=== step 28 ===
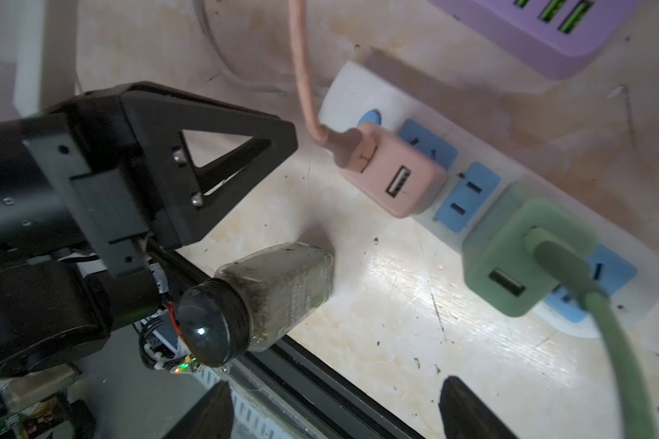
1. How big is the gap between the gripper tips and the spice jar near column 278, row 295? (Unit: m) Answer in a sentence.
From the fingertips, the distance to the spice jar near column 278, row 295 comes to 0.078 m.
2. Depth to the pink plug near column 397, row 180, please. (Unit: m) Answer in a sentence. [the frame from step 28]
The estimated depth of the pink plug near column 397, row 180 from the camera is 0.116 m.
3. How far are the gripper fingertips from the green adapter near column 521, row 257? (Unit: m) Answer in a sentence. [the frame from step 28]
The gap from the gripper tips to the green adapter near column 521, row 257 is around 0.081 m.
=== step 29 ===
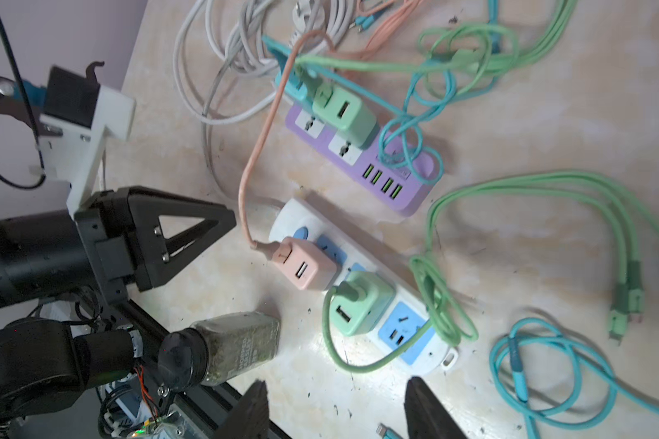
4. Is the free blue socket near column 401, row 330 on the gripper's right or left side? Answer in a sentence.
Horizontally, the free blue socket near column 401, row 330 is offset from the gripper to the right.
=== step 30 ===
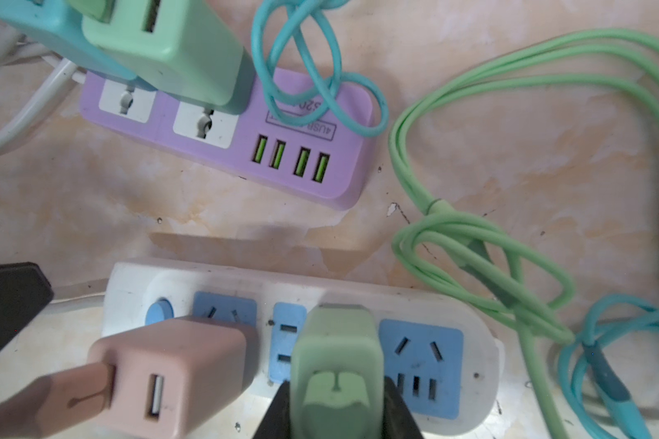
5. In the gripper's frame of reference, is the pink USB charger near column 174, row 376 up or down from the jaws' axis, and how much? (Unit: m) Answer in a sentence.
For the arm to point straight at the pink USB charger near column 174, row 376, its up/down shift in the gripper's own frame is 0.013 m up.
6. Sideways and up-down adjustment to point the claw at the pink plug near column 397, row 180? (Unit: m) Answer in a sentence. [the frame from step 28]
For a straight-on approach to the pink plug near column 397, row 180, shift the end effector 0.027 m right and 0.055 m up.
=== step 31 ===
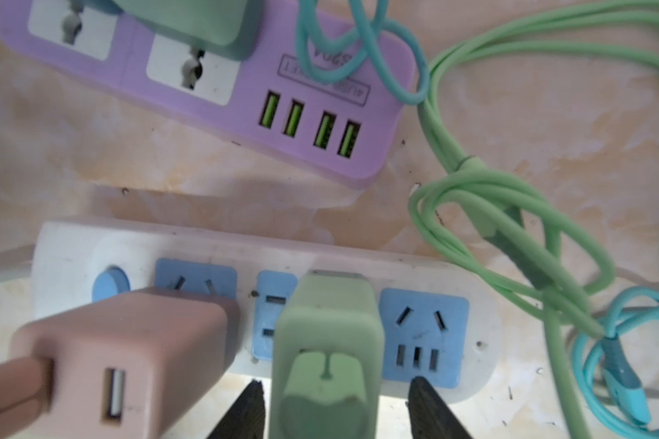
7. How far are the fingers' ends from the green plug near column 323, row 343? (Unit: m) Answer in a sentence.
From the end effector fingertips to the green plug near column 323, row 343 it is 0.035 m.
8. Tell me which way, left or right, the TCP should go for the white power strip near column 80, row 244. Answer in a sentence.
Measured against the claw, the white power strip near column 80, row 244 lies left.
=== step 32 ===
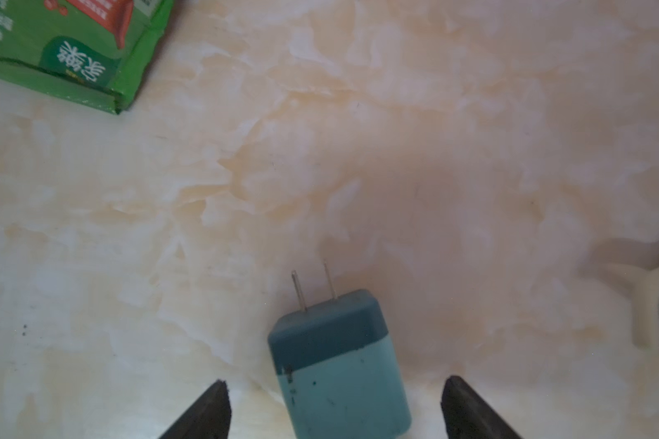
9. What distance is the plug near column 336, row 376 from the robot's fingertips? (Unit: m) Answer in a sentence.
From the end effector fingertips to the plug near column 336, row 376 it is 0.006 m.
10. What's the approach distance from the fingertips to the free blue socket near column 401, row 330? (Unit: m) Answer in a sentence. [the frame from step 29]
Ignoring sideways offset, the free blue socket near column 401, row 330 is ahead of the fingertips along the tool axis by 0.102 m.
